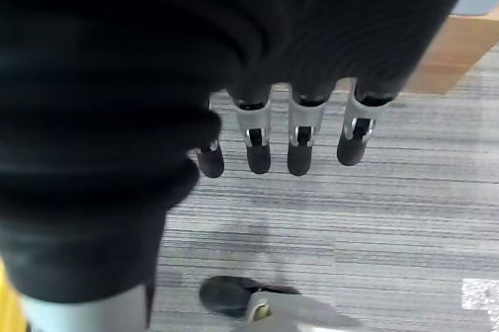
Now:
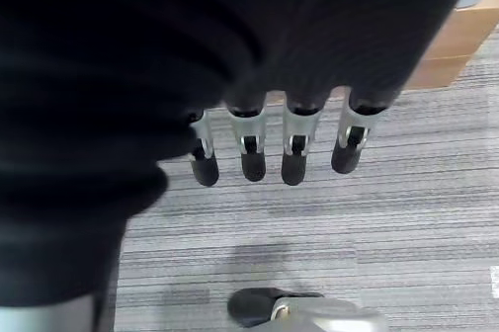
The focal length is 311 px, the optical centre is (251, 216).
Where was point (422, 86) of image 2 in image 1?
[420, 90]
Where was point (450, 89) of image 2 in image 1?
[446, 97]
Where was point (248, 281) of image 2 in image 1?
[222, 268]
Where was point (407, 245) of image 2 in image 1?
[385, 249]
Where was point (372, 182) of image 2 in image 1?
[358, 182]
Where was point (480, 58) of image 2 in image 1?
[481, 70]
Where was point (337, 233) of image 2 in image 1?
[318, 230]
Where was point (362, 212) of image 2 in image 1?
[345, 211]
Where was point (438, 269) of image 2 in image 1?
[412, 275]
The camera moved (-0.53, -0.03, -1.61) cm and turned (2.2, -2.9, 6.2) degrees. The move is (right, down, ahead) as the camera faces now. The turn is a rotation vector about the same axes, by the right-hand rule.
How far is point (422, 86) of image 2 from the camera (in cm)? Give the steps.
In image 1: (420, 90)
Lens distortion: small
Without the rotation = (420, 90) rotated by (-2.2, 2.9, -6.2) degrees = (424, 82)
Shift in y = 82 - 86 = -4 px, too small to triangulate
Depth ~ 66.5 cm
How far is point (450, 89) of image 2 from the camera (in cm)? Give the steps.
In image 1: (446, 97)
Lens distortion: small
Without the rotation = (446, 97) rotated by (-2.2, 2.9, -6.2) degrees = (452, 85)
Shift in y = 85 - 89 = -4 px, too small to triangulate
Depth ~ 66.1 cm
